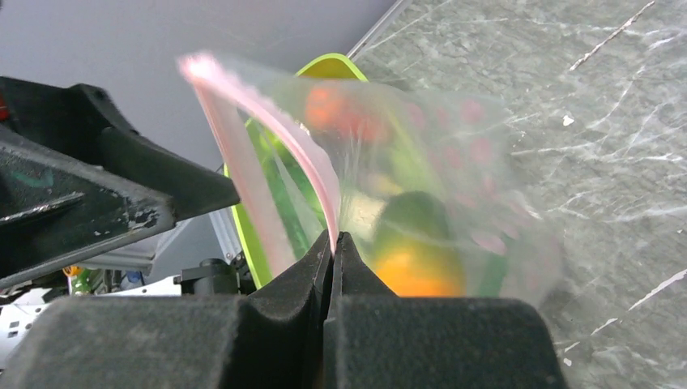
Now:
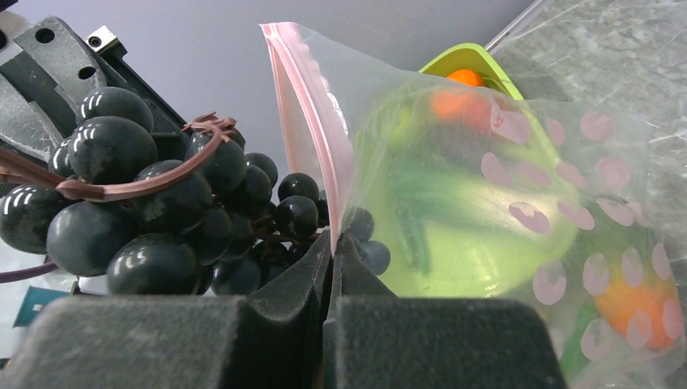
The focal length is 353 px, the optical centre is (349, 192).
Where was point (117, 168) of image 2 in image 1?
moved
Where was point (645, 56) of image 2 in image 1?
[473, 61]
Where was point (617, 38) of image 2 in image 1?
[451, 47]
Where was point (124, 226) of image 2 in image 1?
moved
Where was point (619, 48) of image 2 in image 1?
[454, 55]
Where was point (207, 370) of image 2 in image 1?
on the gripper
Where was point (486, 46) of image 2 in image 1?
[347, 55]
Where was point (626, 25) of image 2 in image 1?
[456, 37]
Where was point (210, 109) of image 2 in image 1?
hidden
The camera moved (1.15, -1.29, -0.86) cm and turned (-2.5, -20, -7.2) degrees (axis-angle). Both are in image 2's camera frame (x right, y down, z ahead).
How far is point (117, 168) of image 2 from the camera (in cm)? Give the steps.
Match in image 1: it moved, so can't triangulate
Estimated depth ≈ 10.7 cm
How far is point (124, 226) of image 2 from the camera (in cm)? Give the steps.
Match in image 1: it moved, so can't triangulate
Estimated depth ≈ 10.4 cm
